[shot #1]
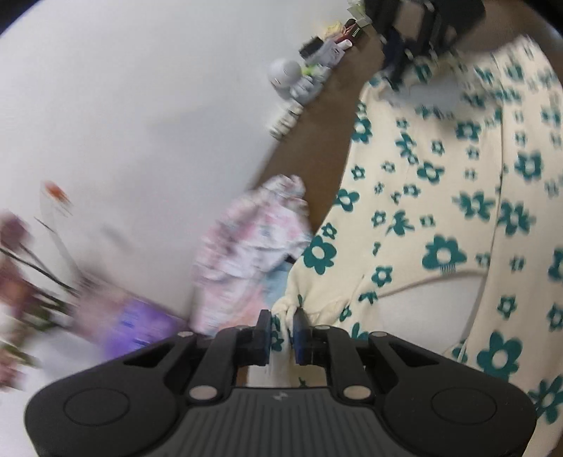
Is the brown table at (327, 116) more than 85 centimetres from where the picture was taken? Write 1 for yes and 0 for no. 0
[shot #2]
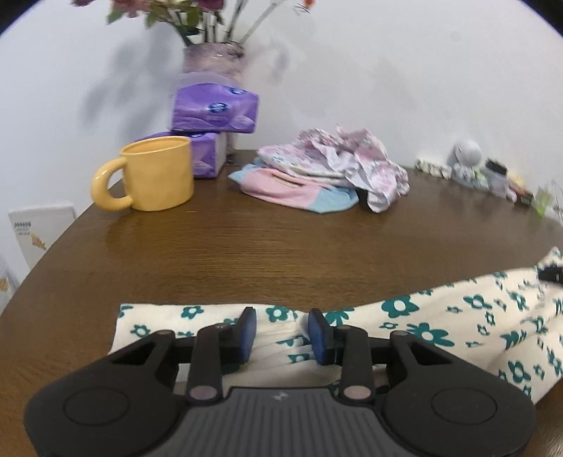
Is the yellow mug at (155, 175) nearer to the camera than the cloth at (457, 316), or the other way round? The cloth.
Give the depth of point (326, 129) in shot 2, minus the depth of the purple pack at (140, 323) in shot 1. 24.5 centimetres.
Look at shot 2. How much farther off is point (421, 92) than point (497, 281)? 31.0 centimetres.
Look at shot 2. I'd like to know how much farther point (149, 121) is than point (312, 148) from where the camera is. 15.9 centimetres.
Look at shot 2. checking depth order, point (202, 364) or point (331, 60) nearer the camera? Point (202, 364).
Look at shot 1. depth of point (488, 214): 15.0 centimetres.
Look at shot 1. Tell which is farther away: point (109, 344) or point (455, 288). Point (109, 344).
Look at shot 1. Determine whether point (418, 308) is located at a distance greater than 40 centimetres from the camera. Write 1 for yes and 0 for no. 0
